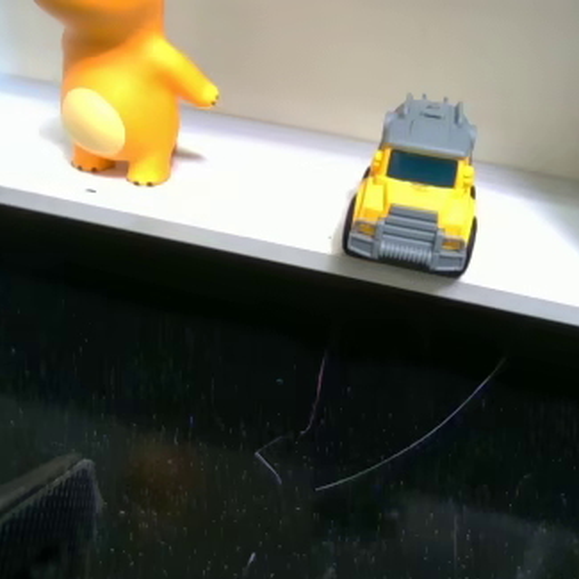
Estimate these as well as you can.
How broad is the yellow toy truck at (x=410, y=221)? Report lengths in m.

0.05

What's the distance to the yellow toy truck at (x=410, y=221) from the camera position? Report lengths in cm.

26

